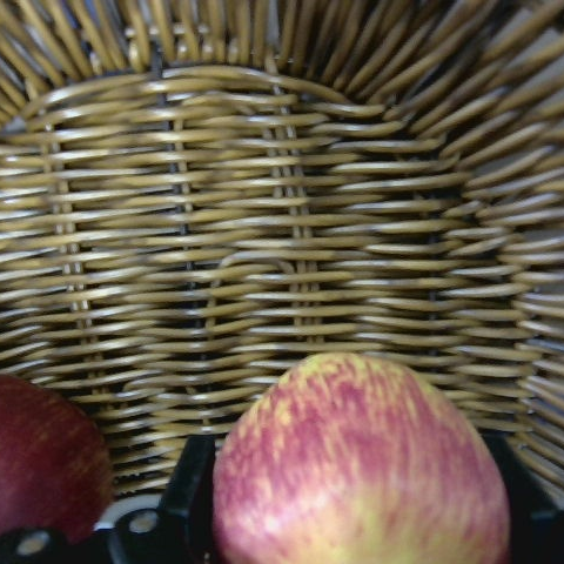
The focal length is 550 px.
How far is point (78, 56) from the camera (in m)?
0.142
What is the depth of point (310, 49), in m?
0.143
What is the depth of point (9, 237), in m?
0.159
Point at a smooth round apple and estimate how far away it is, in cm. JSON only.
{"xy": [354, 464], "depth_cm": 10.3}
